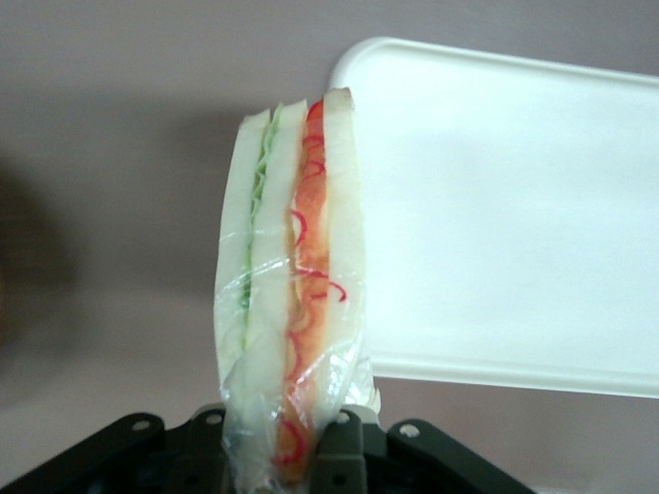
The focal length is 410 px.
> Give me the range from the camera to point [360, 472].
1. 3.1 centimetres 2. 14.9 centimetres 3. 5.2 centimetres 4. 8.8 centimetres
4. 8.8 centimetres
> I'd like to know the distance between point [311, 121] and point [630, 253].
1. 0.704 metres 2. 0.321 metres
2. 0.321 metres
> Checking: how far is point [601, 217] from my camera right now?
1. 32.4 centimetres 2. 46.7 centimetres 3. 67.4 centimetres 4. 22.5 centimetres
1. 32.4 centimetres
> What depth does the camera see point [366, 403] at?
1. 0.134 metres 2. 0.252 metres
1. 0.134 metres
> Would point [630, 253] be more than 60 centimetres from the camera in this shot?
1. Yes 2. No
2. No
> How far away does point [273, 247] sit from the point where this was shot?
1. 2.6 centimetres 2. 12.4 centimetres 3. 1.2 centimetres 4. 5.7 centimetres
2. 12.4 centimetres
